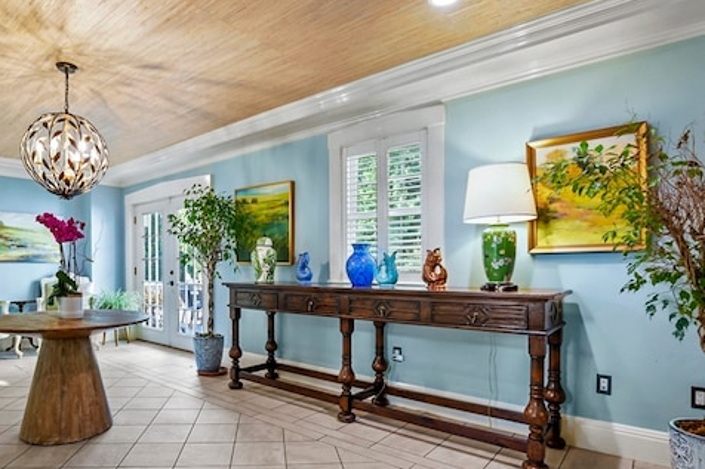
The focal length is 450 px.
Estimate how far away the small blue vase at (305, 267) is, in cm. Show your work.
Edge pixels: (302, 252), (306, 283)
True size ≈ 26.1 cm
Size in pixels = √((306 − 302)² + (283 − 252)²) = 31 px
Depth = focal length × true size ÷ size in pixels = 450 × 26.1 ÷ 31 = 378.9 cm
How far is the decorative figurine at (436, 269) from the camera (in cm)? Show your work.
Edge pixels: (436, 247), (435, 290)
True size ≈ 27.7 cm
Size in pixels = √((436 − 435)² + (290 − 247)²) = 43 px
Depth = focal length × true size ÷ size in pixels = 450 × 27.7 ÷ 43 = 289.9 cm
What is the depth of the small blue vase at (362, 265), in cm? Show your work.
Edge pixels: (360, 243), (360, 287)
True size ≈ 32.1 cm
Size in pixels = 287 − 243 = 44 px
Depth = focal length × true size ÷ size in pixels = 450 × 32.1 ÷ 44 = 328.3 cm
